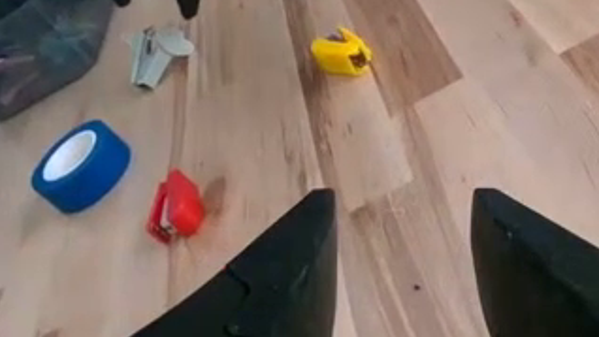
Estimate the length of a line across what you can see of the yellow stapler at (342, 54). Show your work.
True size: about 3.0 cm
Endpoints: (321, 66), (364, 43)
Apparent size = sqrt((364 - 321)^2 + (66 - 43)^2) = 49 px
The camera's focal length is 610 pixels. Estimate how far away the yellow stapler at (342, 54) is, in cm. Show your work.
Distance = focal length * true size / apparent size = 610 * 3.0 / 49 = 37.3 cm
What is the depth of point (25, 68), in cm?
55.3
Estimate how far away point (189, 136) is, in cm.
40.2
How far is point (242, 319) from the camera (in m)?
0.062
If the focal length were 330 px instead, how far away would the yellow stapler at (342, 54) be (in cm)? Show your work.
Distance = focal length * true size / apparent size = 330 * 3.0 / 49 = 20.2 cm
